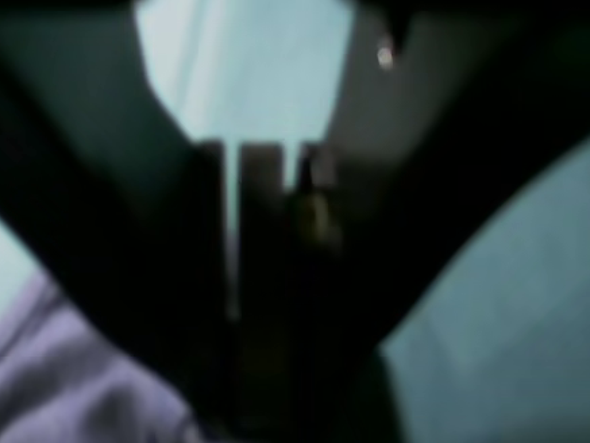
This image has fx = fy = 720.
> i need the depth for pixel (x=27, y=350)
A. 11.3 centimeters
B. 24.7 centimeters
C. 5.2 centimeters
B. 24.7 centimeters
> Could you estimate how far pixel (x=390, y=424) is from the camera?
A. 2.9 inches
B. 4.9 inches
B. 4.9 inches
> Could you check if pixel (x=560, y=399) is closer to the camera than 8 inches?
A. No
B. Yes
B. Yes
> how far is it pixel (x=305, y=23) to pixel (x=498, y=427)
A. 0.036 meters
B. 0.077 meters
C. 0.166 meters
C. 0.166 meters
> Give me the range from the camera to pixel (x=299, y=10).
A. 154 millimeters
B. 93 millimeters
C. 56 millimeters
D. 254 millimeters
D. 254 millimeters
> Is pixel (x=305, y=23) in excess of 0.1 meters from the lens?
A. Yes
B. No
A. Yes
